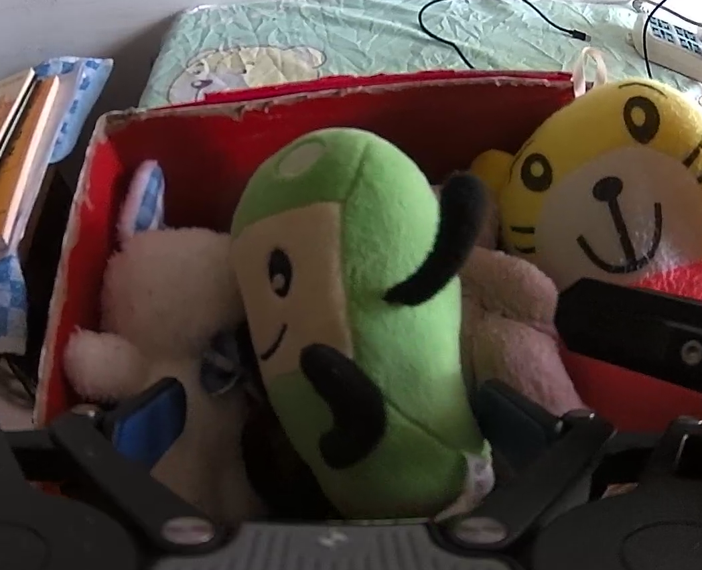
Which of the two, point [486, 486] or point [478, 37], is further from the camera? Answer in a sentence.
Comparing point [486, 486] with point [478, 37], the object at greater depth is point [478, 37].
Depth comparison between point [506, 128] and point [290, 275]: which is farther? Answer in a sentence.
Of point [506, 128] and point [290, 275], the one with the larger depth is point [506, 128].
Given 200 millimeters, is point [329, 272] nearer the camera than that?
yep
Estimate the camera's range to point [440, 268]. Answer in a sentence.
From the lens, point [440, 268] is about 120 millimeters away.
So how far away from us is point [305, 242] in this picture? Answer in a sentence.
Looking through the camera, point [305, 242] is about 137 millimeters away.
